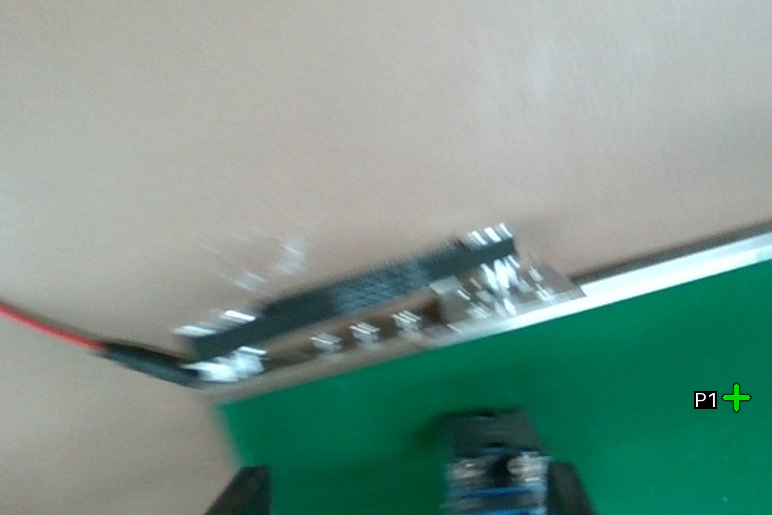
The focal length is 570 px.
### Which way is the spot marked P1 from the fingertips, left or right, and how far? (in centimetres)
Right: 11.5 cm

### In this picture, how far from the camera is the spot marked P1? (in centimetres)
Approx. 20.4 cm

